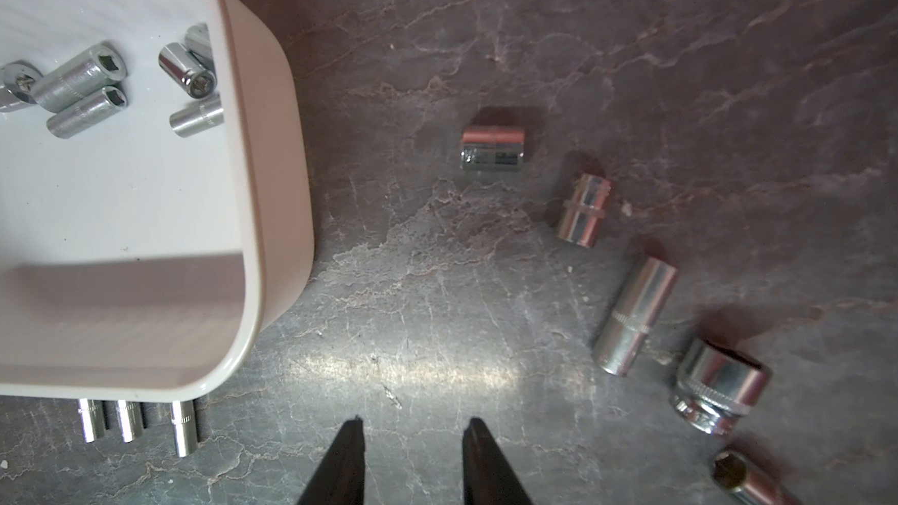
Q: On screen, is the short socket @ (191, 75) positioned down or up compared with the thin socket @ (647, 288)?
A: up
Q: The short socket @ (191, 75) is the destination. Which way should the thin socket @ (647, 288) be pushed: left or right?
A: left
